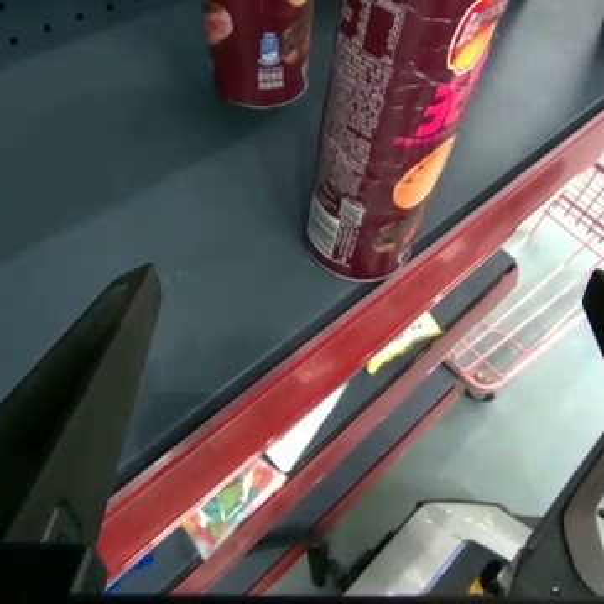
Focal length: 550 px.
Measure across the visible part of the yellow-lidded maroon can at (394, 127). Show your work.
Physical size ≈ 6.0 cm
Endpoints: (328, 103), (450, 148)
Apparent size = sqrt((450 - 328)^2 + (148 - 103)^2) = 130 px
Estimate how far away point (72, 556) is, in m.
0.07
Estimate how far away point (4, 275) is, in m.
0.30
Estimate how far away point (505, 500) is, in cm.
126.3
